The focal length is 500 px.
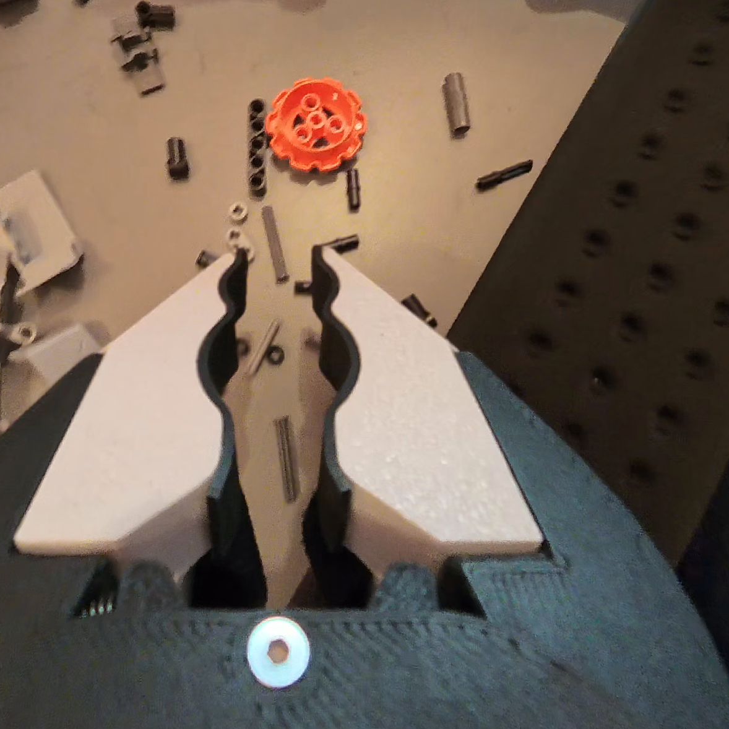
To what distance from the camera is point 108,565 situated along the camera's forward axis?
0.199 ft

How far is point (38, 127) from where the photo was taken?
0.18 meters

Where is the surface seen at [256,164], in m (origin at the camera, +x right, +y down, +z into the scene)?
(-0.046, -0.085, 0.194)

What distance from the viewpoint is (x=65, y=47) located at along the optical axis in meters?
0.19

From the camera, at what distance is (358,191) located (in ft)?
0.65

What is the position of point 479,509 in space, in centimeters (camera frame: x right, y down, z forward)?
(1.4, 1.8, 7.3)

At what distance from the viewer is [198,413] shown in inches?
3.11

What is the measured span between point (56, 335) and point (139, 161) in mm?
81

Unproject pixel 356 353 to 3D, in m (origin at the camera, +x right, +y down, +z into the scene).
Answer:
(-0.003, -0.003, 0.095)

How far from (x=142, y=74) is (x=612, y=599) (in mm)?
231

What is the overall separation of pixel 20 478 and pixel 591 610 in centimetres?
7.4

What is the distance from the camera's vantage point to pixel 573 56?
8.46 inches

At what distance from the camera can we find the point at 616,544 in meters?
0.07

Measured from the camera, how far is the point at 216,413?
8.0 centimetres

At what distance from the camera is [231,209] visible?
0.626 ft
